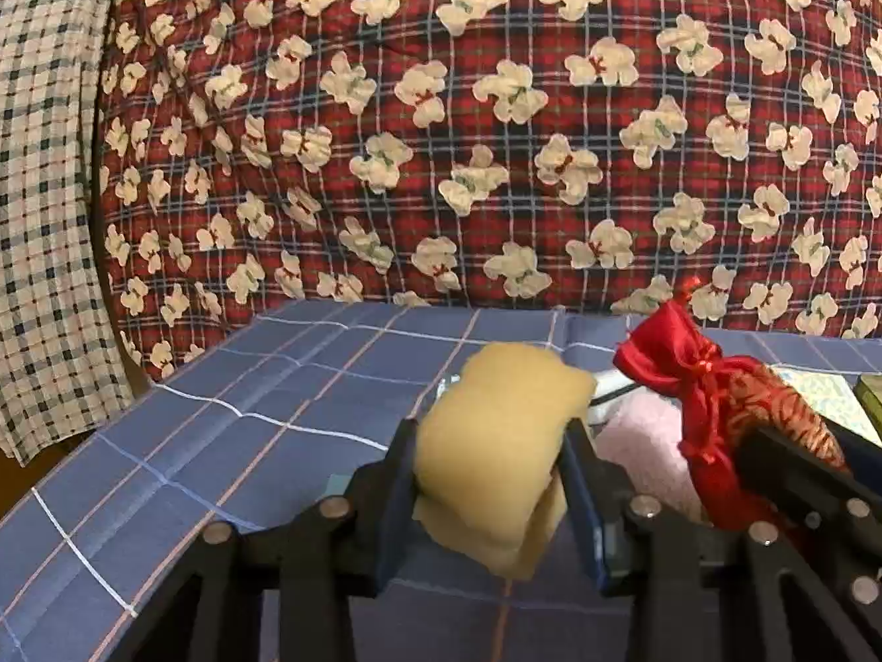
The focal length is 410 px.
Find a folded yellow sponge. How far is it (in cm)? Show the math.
Location: (501, 443)
Opposite edges: (417, 436), (552, 469)
Size in pixels = sqrt((552 - 417)^2 + (469 - 436)^2) = 139 px
Real size ≈ 3.7 cm
Depth = focal length * real size / size in pixels = 410 * 3.7 / 139 = 10.9 cm
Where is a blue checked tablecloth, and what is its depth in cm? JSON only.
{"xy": [236, 438], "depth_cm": 24.5}
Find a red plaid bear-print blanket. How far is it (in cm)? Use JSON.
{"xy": [535, 106], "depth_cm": 36.5}
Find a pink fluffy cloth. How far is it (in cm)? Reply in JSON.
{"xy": [641, 443], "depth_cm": 19.2}
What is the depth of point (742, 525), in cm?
9.8
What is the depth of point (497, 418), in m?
0.109
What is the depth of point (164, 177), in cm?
47.7
